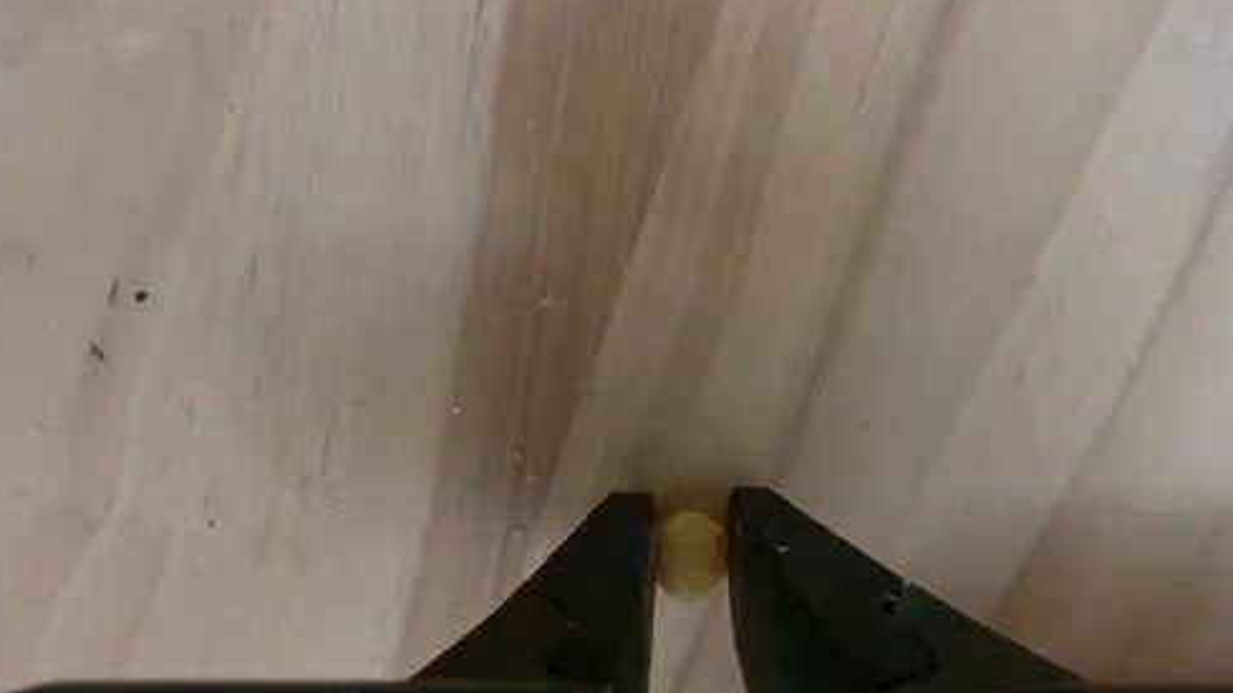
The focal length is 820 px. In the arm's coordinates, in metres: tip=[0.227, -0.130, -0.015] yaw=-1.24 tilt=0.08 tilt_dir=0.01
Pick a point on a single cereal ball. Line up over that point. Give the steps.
Single cereal ball: pixel (689, 553)
Spot straight below the gripper: (697, 509)
Offset right in the picture ≈ -0.002 m
Offset up in the picture ≈ -0.003 m
Picture right, in the arm's axes = (cos(yaw), sin(yaw)) = (cos(-1.24), sin(-1.24)) = (0.325, -0.946)
Picture up, in the arm's axes = (-sin(yaw), cos(yaw)) = (0.946, 0.325)
Move = offset right * picture right + offset up * picture up = -0.002 * (0.325, -0.946) + (-0.003) * (0.946, 0.325) = (-0.003, 0.001) m
Goal = tip + move = (0.227, -0.130) + (-0.003, 0.001) = (0.224, -0.129) m
Length of the move = sqrt((-0.003)^2 + 0.001^2) = 0.003 m
Already lined up (within 0.02 m)? 0.003 < 0.02, so yes
